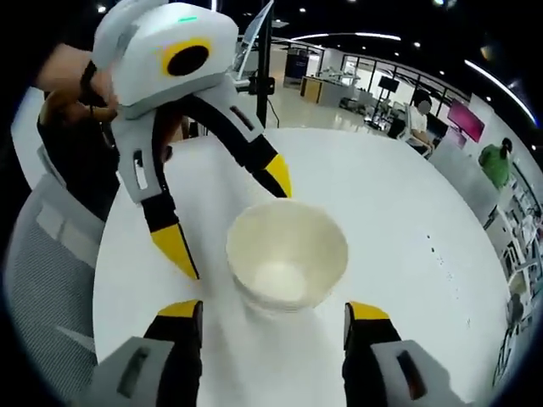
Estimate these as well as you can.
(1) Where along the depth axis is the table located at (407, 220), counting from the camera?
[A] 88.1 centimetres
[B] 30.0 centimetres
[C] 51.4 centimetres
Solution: [B] 30.0 centimetres
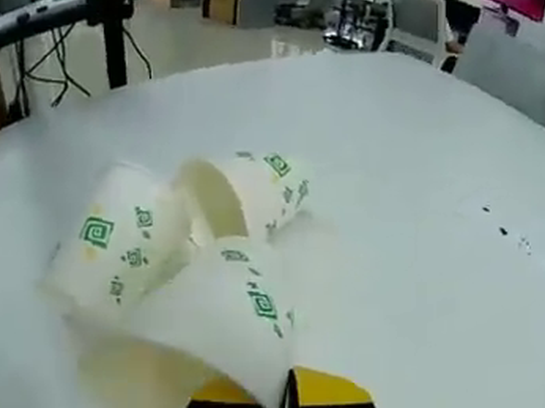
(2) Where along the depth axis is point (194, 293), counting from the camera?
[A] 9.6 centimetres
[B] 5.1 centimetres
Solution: [A] 9.6 centimetres
